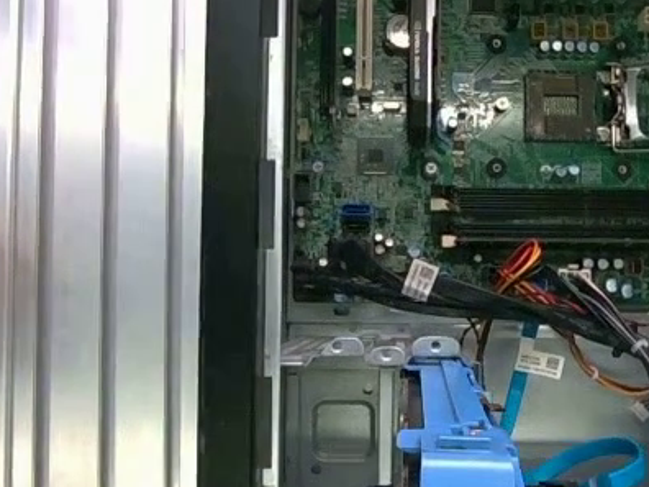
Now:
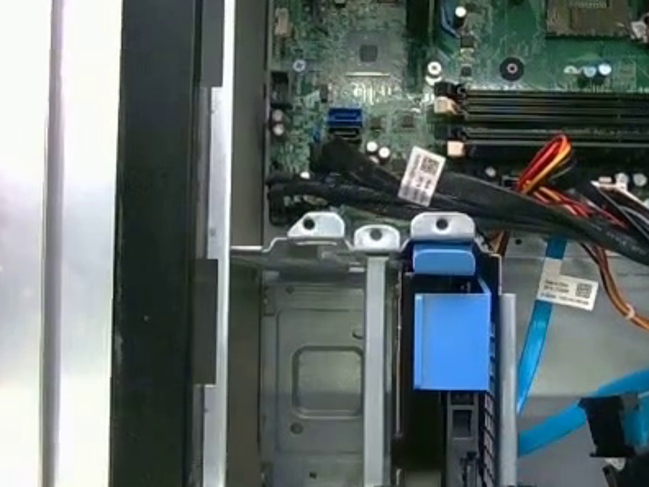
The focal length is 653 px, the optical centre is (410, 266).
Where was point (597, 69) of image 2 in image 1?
[567, 169]
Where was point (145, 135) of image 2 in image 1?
[219, 290]
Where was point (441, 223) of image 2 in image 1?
[435, 344]
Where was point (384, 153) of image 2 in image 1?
[389, 242]
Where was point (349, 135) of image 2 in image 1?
[360, 227]
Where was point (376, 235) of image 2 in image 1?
[387, 353]
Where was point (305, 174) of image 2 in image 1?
[323, 262]
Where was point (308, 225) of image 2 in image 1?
[337, 346]
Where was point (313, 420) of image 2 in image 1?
[330, 463]
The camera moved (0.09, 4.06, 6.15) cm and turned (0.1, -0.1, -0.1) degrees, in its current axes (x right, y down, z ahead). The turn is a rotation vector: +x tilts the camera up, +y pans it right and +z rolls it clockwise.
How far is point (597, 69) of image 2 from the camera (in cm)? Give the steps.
In image 1: (567, 169)
Lens distortion: small
Without the rotation = (567, 169) rotated by (-0.1, 0.1, 0.1) degrees = (568, 170)
Disparity in y = 170 - 69 = 101 px
Pixels from centre = 170 - 266 = -96 px
Depth = (focal length × move down - pixels from centre × move ahead) / disparity = (653 × 4.06 - (-96) × 6.15) / 101 = (2651.18 - (-590.4)) / 101 = 3241.58 / 101 = 32.1 cm
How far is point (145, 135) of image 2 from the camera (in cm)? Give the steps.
In image 1: (219, 290)
Lens distortion: small
Without the rotation = (219, 290) rotated by (-0.1, 0.1, 0.1) degrees = (220, 291)
Disparity in y = 291 - 135 = 156 px
Pixels from centre = 291 - 266 = 25 px
Depth = (focal length × move down - pixels from centre × move ahead) / disparity = (653 × 4.06 - 25 × 6.15) / 156 = (2651.18 - 153.75) / 156 = 2497.43 / 156 = 16.0 cm
